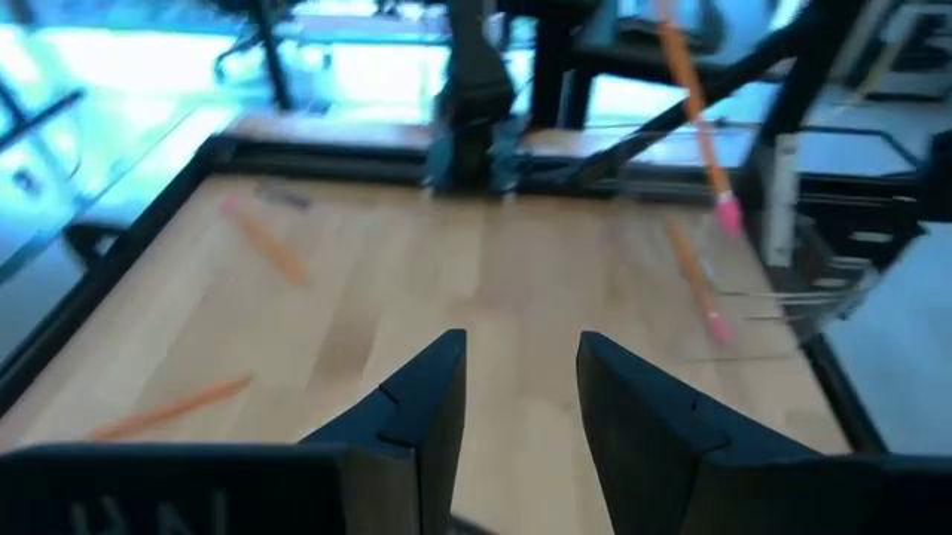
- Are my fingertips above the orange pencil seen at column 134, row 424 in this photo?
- Yes.
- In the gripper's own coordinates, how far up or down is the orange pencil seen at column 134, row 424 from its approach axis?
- You'd move 200 mm down.
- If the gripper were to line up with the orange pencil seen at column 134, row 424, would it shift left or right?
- Left, judging by the image.
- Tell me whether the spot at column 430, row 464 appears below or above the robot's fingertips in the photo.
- In the photo, the spot at column 430, row 464 is below the robot's fingertips.
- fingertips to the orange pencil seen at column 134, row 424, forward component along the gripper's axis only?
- 233 mm along the approach axis.
